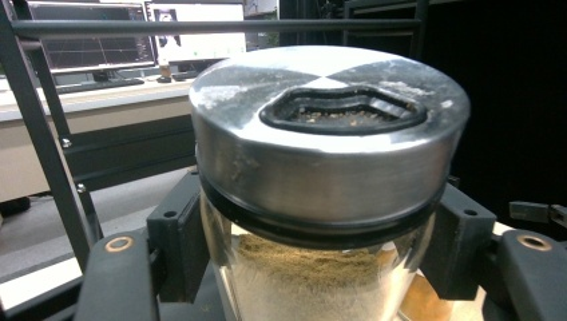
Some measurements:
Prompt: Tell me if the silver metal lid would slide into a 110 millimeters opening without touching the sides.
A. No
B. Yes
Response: B

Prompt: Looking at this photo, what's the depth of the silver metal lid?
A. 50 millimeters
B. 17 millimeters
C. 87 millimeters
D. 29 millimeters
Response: A

